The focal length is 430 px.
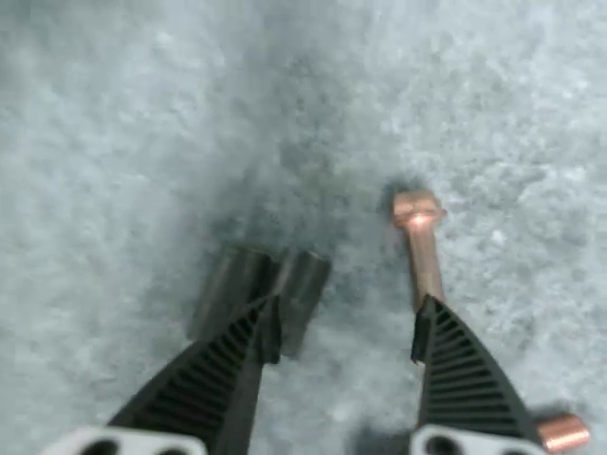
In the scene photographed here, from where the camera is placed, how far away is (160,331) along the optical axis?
15.0 centimetres

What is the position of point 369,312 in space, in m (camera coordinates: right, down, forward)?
(0.019, 0.029, 0.147)

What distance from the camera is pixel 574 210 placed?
15.1cm

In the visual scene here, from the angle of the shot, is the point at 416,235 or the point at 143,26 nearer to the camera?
the point at 416,235

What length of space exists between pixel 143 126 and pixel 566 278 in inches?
6.41

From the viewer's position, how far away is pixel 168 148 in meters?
0.16

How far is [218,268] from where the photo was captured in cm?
14.3

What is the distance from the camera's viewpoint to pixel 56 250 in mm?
157

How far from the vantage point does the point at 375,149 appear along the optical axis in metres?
0.16

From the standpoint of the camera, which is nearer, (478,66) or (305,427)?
(305,427)

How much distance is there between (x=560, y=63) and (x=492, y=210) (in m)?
0.07

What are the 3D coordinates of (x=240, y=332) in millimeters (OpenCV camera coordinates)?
(-18, 26, 107)

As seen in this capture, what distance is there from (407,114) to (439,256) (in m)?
0.06

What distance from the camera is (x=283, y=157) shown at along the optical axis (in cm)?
16.0

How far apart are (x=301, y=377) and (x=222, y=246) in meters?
0.05

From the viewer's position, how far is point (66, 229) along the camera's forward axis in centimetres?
15.8

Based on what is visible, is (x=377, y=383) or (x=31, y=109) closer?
(x=377, y=383)

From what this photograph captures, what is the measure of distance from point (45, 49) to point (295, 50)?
10.2 centimetres

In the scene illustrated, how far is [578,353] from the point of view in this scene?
14.2cm

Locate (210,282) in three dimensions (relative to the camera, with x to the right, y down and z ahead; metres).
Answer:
(-0.035, 0.018, 0.143)

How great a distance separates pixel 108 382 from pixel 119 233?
52mm
